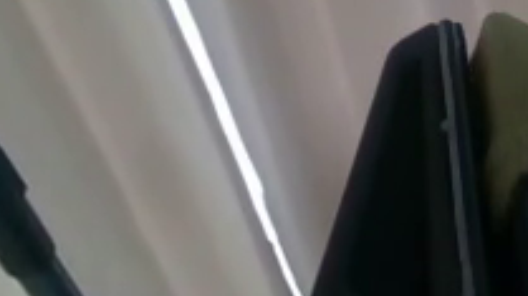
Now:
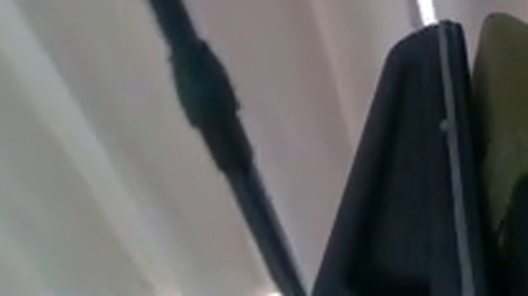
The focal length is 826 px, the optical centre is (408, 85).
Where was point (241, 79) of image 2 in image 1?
out of view
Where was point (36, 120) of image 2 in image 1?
out of view
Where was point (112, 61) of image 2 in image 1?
out of view
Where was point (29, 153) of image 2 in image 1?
out of view
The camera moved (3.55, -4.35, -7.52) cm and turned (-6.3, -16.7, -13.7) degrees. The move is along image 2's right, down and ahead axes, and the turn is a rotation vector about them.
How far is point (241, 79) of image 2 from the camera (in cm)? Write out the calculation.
Match in image 1: out of view, so can't triangulate
Depth by eye ~ 90.4 cm
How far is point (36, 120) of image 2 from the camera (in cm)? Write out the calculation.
Match in image 1: out of view, so can't triangulate
Depth by eye ~ 100.6 cm
